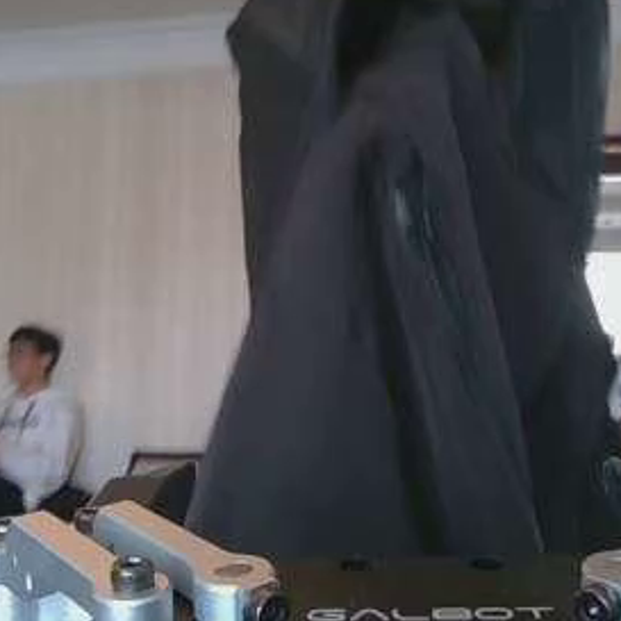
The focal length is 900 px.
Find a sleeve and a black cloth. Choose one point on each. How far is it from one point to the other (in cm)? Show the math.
Sleeve: pixel (39, 456), depth ≈ 374.8 cm
Black cloth: pixel (412, 408), depth ≈ 27.5 cm
Gap across the image ≈ 152.1 cm
Depth gap = 374.8 − 27.5 = 347.3 cm
Distance = √(gap across the image² + depth gap²) = √(152.1² + 347.3²) = 379.1 cm
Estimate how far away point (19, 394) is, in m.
3.882
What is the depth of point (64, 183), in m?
4.025
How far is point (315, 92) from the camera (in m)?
0.319
